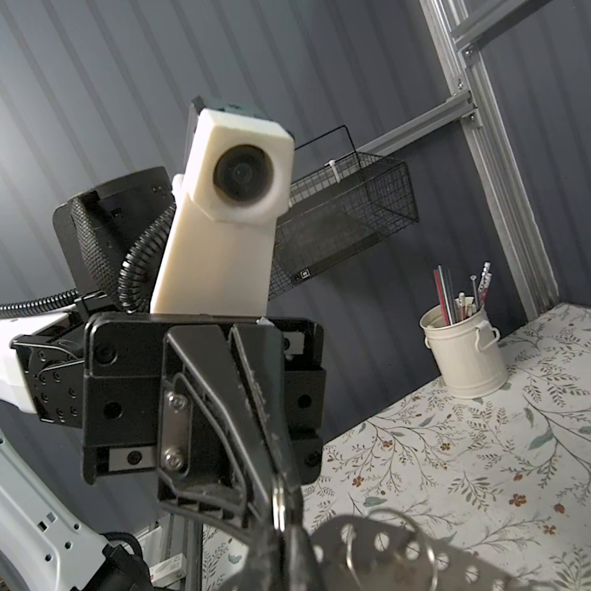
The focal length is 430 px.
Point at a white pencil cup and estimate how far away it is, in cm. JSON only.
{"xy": [462, 343], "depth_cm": 62.0}
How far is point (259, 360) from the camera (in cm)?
15.2
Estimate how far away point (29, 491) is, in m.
0.42
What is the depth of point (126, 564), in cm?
43.9
